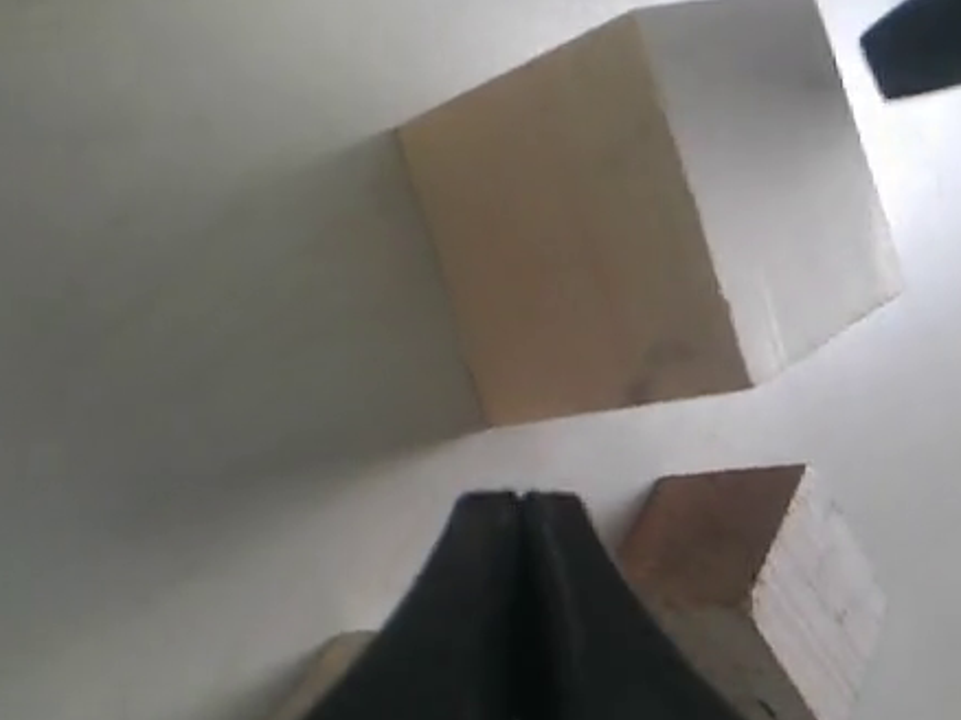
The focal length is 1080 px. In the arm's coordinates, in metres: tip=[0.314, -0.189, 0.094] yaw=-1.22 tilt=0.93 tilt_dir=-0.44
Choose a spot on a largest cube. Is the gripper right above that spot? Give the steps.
Largest cube: at (657, 222)
Where the gripper would land: (93, 565)
Offset right in the image ≈ 0.079 m
Offset up in the image ≈ 0.068 m
Image right, in the arm's axes = (cos(yaw), sin(yaw)) = (cos(-1.22), sin(-1.22)) = (0.344, -0.939)
Image up, in the arm's axes = (-sin(yaw), cos(yaw)) = (0.939, 0.344)
Move = offset right × image right + offset up × image up = 0.079 × (0.344, -0.939) + 0.068 × (0.939, 0.344) = (0.091, -0.051) m
Goal = tip + move = (0.314, -0.189) + (0.091, -0.051) = (0.405, -0.240) m
Length of the move = √(0.091² + (-0.051)²) = 0.104 m
Lined up (within 0.02 m)? 0.104 ≥ 0.02, so no
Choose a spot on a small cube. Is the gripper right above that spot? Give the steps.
Small cube: at (744, 563)
Where the gripper would land: (93, 565)
Offset right in the image ≈ 0.143 m
Offset up in the image ≈ 0.000 m
Image right, in the arm's axes = (cos(yaw), sin(yaw)) = (cos(-1.22), sin(-1.22)) = (0.344, -0.939)
Image up, in the arm's axes = (-sin(yaw), cos(yaw)) = (0.939, 0.344)
Move = offset right × image right + offset up × image up = 0.143 × (0.344, -0.939) + 0.000 × (0.939, 0.344) = (0.049, -0.134) m
Goal = tip + move = (0.314, -0.189) + (0.049, -0.134) = (0.363, -0.323) m
Length of the move = √(0.049² + (-0.134)²) = 0.143 m
Lined up (within 0.02 m)? 0.143 ≥ 0.02, so no
